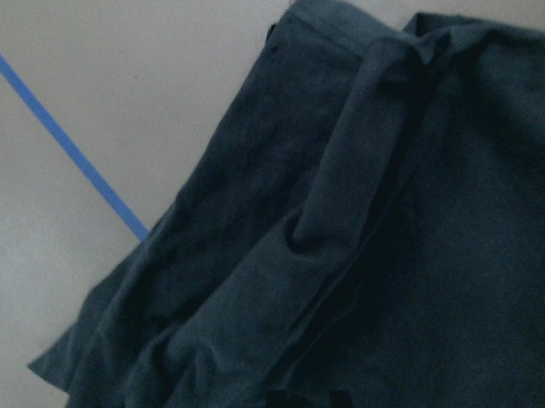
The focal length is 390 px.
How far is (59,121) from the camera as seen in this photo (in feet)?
0.93

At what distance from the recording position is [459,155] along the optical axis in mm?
213

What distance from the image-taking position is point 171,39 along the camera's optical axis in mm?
253

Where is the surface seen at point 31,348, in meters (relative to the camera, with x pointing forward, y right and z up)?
(0.302, -0.187, -0.112)

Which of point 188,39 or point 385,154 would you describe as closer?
point 385,154

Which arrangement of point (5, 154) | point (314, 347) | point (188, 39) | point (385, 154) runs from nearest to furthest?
point (385, 154) < point (314, 347) < point (188, 39) < point (5, 154)

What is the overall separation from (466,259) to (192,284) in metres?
0.17

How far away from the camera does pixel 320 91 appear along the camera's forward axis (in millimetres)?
226

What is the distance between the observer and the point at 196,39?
0.25 metres

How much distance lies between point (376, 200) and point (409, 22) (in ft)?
0.32

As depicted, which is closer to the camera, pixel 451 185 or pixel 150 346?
pixel 451 185

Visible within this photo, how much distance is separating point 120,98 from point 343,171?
163 mm

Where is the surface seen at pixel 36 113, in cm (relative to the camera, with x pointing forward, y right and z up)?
(28.9, -17.5, 6.6)

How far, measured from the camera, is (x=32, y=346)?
0.30 metres

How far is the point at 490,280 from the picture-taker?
21.1 cm

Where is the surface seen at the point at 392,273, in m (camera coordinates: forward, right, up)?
(0.221, 0.067, -0.040)

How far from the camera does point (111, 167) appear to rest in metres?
0.27

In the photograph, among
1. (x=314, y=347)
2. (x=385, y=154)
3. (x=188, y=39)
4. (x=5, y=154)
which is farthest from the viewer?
(x=5, y=154)

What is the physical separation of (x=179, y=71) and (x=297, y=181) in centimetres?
10.5

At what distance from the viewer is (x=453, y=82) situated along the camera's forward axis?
20.7cm

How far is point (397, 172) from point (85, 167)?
210 mm

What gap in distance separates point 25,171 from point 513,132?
1.049ft

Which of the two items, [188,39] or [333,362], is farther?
[188,39]
